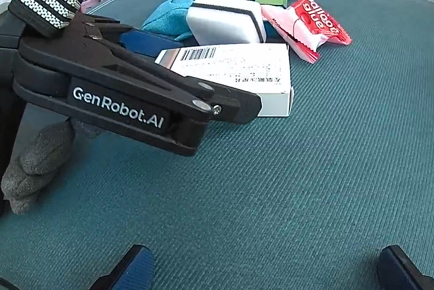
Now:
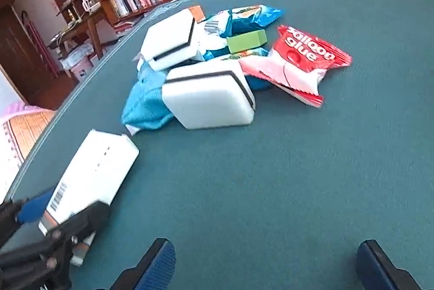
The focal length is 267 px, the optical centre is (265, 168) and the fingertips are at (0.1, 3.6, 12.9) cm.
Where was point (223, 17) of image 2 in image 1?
out of view
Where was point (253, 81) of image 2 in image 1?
[267, 27]
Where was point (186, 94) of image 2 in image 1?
[208, 20]
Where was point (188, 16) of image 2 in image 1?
out of view
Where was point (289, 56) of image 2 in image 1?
[302, 16]
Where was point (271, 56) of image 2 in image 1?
[288, 10]
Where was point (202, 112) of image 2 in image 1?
[216, 38]
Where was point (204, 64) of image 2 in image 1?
out of view
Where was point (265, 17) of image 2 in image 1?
out of view
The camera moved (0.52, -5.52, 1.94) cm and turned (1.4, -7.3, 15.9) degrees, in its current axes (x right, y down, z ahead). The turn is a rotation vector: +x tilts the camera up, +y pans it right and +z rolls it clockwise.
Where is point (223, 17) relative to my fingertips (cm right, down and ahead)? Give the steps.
Match in image 1: out of view, so can't triangulate
Estimated depth ≈ 24.1 cm
Right of the camera ≈ -4.3 cm
Down from the camera ≈ -15.6 cm
From the fingertips = (right, down, depth) - fingertips = (-4.3, -15.6, 24.1) - (0.1, 3.6, 12.9) = (-4.4, -19.2, 11.2) cm
Between the fingers? no
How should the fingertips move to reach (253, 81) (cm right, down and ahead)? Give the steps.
Match in image 1: (267, 27)
Lens distortion: too large to triangulate
Estimated depth ≈ 20.9 cm
Right of the camera ≈ -1.0 cm
Down from the camera ≈ -7.1 cm
From the fingertips = (right, down, depth) - fingertips = (-1.0, -7.1, 20.9) - (0.1, 3.6, 12.9) = (-1.1, -10.7, 8.0) cm
Between the fingers? no
